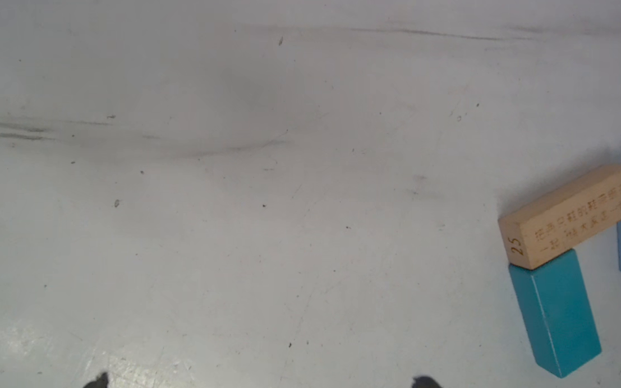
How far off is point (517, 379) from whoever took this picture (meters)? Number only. 0.24
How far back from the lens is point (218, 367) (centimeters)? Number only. 17
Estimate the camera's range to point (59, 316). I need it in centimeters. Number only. 15
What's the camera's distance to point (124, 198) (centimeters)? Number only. 15
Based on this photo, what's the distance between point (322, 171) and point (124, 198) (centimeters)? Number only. 9
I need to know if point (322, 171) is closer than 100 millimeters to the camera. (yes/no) No.
